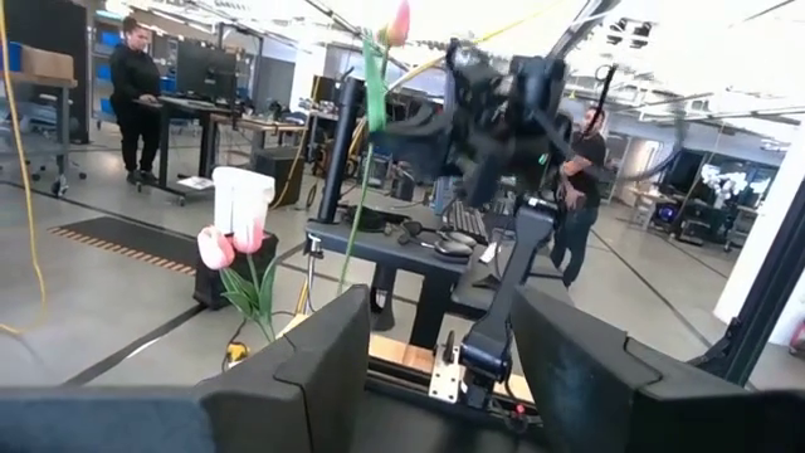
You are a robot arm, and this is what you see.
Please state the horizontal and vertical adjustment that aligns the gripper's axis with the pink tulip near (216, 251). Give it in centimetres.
21.8 centimetres to the left, 11.8 centimetres down
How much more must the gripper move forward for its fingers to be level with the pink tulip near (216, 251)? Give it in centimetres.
roughly 31.3 centimetres
